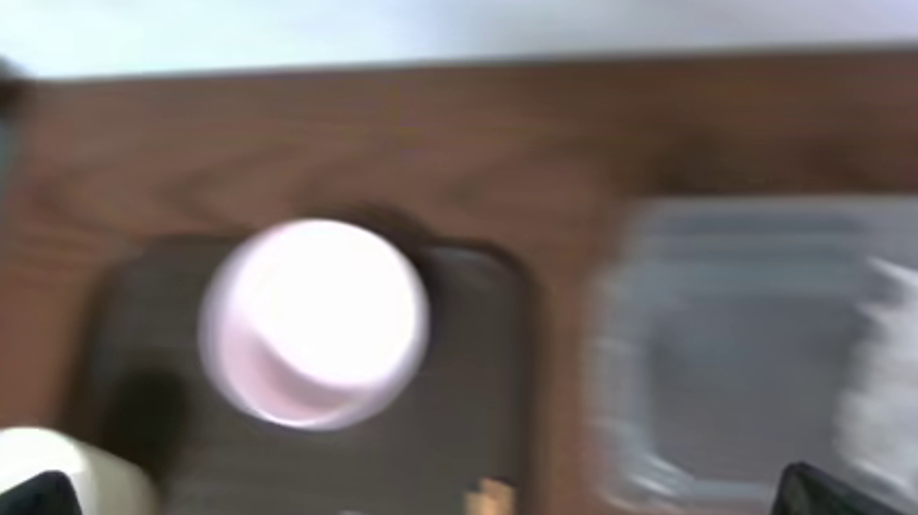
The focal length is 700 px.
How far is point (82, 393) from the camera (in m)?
0.46
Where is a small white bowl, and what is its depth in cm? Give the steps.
Location: (315, 302)
Edges: (289, 426), (340, 223)
Size in the image = √((340 − 289)² + (426 − 223)²) = 209 px
True size ≈ 11.9 cm
Distance from the camera = focal length × true size / size in the image = 700 × 11.9 / 209 = 39.9 cm
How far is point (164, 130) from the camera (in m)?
0.52
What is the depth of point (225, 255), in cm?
47.2
